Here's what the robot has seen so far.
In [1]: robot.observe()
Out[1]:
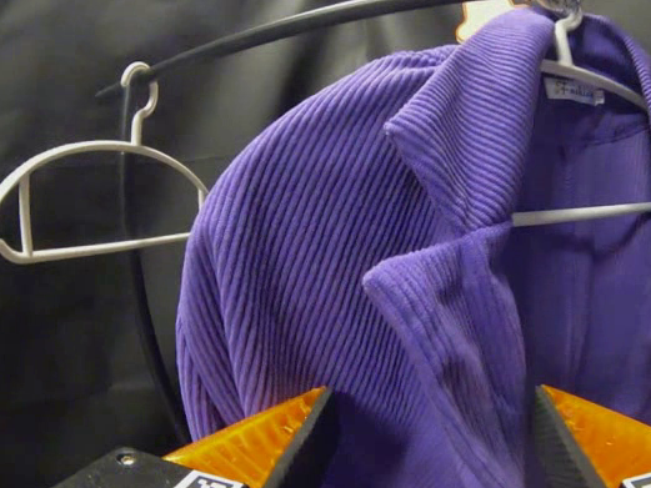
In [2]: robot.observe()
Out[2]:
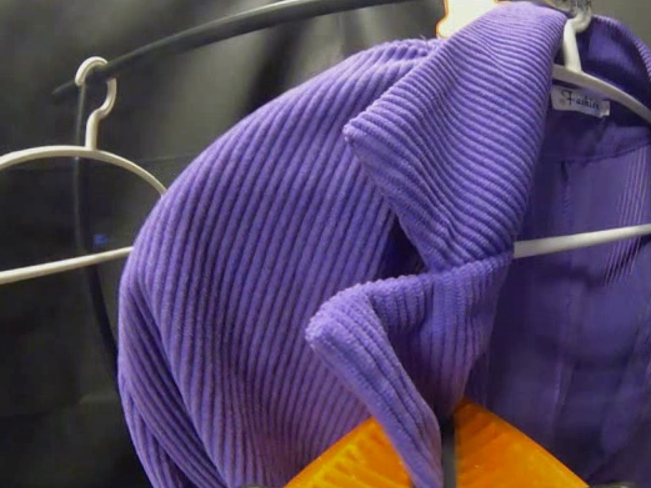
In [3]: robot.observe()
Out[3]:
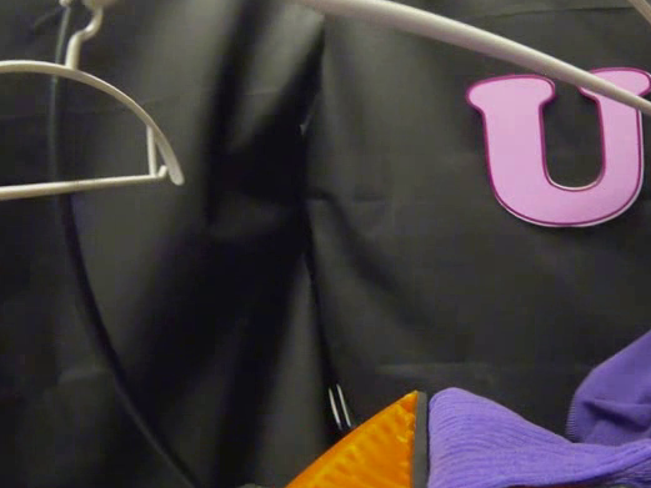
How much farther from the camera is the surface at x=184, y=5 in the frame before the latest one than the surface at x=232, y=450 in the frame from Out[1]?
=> 441 millimeters
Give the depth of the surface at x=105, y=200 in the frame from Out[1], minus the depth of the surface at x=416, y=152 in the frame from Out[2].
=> 419 millimeters
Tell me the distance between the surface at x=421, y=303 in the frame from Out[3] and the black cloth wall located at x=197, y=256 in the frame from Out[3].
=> 376 millimeters
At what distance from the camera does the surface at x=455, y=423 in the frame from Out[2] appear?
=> 108 millimeters
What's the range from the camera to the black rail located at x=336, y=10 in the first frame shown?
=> 231 millimeters
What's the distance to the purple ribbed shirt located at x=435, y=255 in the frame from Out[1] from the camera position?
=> 105 millimeters
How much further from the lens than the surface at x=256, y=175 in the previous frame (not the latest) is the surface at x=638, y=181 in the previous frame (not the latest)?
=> 69 millimeters
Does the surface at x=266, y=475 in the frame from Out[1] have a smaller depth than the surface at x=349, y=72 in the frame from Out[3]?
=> Yep
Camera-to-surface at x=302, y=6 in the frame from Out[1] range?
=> 722 millimeters
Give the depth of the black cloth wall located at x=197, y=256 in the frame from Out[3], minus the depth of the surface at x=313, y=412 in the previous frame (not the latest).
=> 446 millimeters
